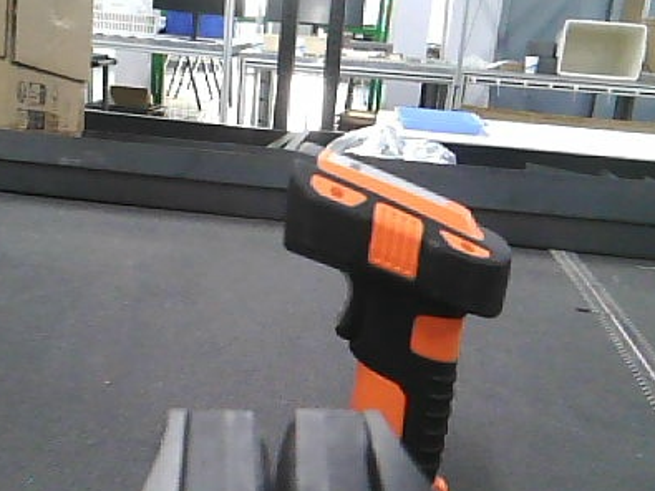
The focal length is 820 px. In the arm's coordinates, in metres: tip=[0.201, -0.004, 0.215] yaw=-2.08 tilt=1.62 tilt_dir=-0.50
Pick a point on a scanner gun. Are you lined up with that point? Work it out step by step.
Scanner gun: at (407, 294)
Going straight down, the gripper lands at: (277, 455)
Gap right in the picture ≈ 0.060 m
Gap up in the picture ≈ 0.218 m
Picture right, in the arm's axes = (cos(yaw), sin(yaw)) = (cos(-2.08), sin(-2.08)) = (-0.487, -0.873)
Picture up, in the arm's axes = (-sin(yaw), cos(yaw)) = (0.873, -0.487)
Move = gap right × picture right + gap up × picture up = 0.060 × (-0.487, -0.873) + 0.218 × (0.873, -0.487) = (0.161, -0.159) m
Goal = tip + move = (0.201, -0.004) + (0.161, -0.159) = (0.362, -0.163) m
Length of the move = √(0.161² + (-0.159)²) = 0.226 m
Lined up (within 0.02 m)? 0.226 ≥ 0.02, so no
